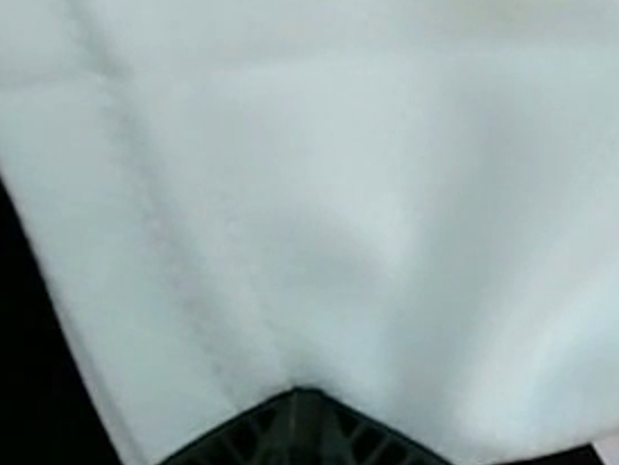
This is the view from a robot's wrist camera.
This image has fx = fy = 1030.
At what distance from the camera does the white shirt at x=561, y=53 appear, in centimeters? The white shirt at x=561, y=53 sits 14 centimeters from the camera.
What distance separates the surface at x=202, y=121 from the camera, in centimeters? From where the picture was taken, the surface at x=202, y=121 is about 14 centimeters away.
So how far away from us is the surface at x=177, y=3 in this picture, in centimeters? The surface at x=177, y=3 lies at roughly 13 centimeters from the camera.
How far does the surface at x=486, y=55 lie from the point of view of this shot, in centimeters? The camera's distance to the surface at x=486, y=55 comes out to 14 centimeters.
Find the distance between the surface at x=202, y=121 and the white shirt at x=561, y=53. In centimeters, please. The actual distance between the surface at x=202, y=121 and the white shirt at x=561, y=53 is close to 5 centimeters.
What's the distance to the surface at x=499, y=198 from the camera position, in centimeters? The camera is separated from the surface at x=499, y=198 by 14 centimeters.
